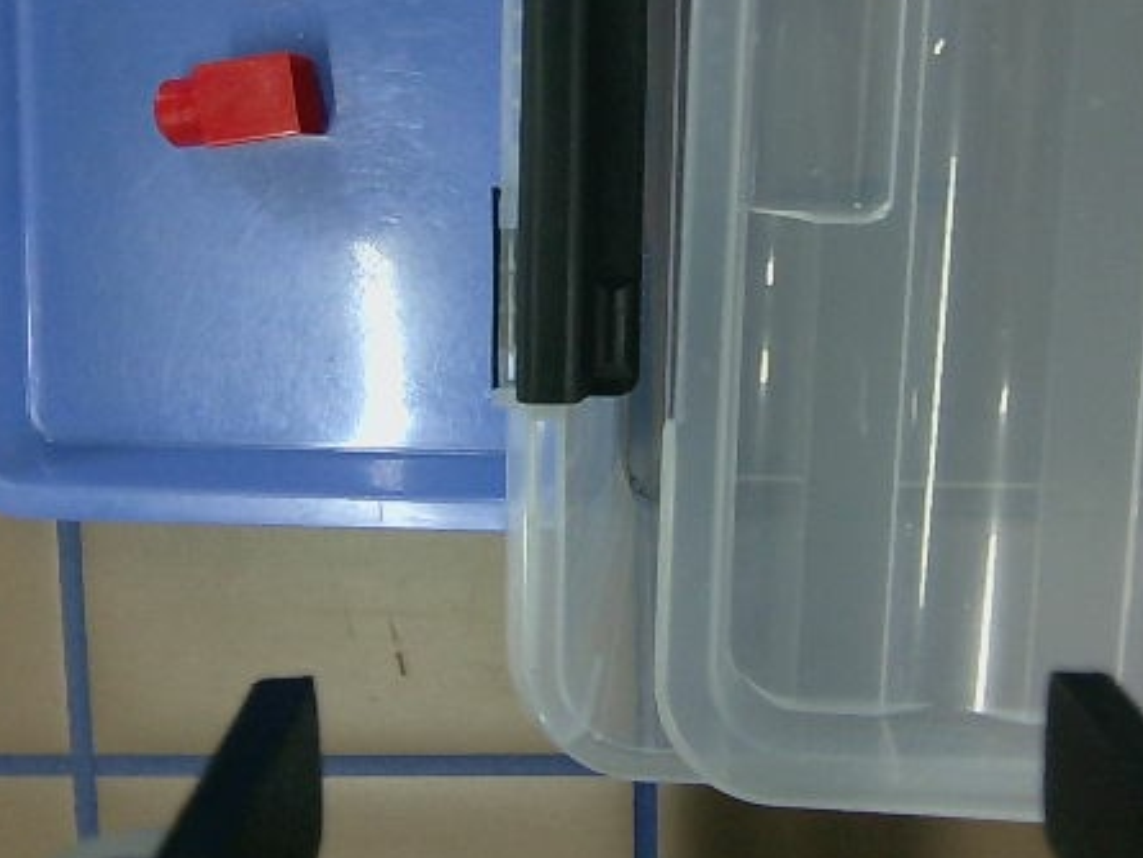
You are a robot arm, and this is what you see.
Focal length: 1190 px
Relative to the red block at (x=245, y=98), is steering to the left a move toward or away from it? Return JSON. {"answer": "toward"}
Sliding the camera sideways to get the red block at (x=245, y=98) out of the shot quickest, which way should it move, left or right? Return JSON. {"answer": "right"}
